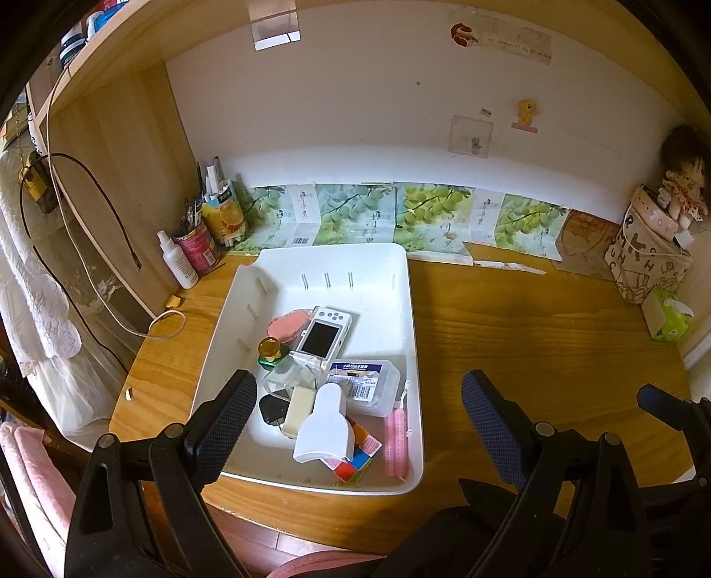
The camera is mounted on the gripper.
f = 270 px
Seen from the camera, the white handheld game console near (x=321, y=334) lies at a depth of 0.375 m.
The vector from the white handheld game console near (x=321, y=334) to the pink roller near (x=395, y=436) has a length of 0.170 m.
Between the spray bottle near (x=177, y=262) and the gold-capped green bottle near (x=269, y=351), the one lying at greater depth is the spray bottle.
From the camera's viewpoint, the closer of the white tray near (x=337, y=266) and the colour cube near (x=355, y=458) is the colour cube.
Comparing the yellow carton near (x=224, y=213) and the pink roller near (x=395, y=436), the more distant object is the yellow carton.
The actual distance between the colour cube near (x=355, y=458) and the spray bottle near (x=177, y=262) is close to 0.462 m.
